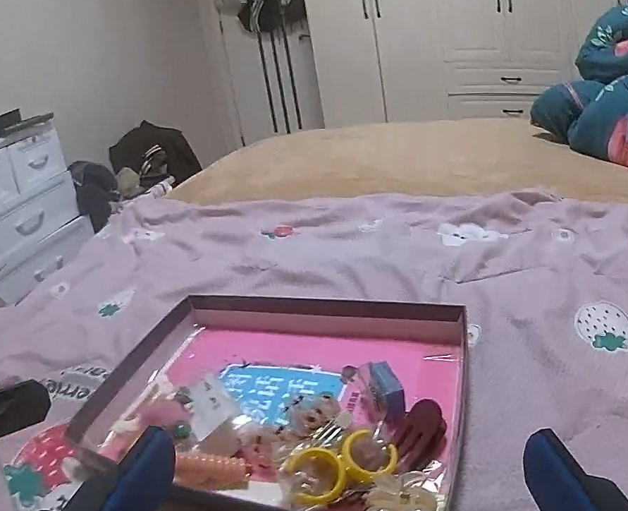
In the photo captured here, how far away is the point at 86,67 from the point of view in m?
1.995

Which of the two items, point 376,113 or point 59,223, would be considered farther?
point 376,113

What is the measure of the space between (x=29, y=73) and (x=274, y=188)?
1621mm

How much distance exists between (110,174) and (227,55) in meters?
1.849

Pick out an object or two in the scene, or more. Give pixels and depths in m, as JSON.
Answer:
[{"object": "dark red clip", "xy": [419, 425], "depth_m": 0.274}]

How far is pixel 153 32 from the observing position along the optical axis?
8.296ft

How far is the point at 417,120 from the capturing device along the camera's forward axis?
2563 millimetres

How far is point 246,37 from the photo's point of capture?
3.116 meters

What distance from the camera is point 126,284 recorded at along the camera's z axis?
1.981ft

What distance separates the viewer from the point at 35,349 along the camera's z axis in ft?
1.565

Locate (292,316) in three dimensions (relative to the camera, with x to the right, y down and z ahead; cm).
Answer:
(-2.3, 6.2, 44.2)

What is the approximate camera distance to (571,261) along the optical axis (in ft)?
1.508

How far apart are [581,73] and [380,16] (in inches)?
60.82

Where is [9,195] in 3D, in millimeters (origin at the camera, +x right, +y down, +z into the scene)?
(-1084, -252, 1255)

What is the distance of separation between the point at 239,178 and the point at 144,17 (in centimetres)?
212.2

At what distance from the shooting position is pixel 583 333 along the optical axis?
338 millimetres

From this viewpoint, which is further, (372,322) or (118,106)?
(118,106)

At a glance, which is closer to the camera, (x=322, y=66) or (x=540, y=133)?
(x=540, y=133)
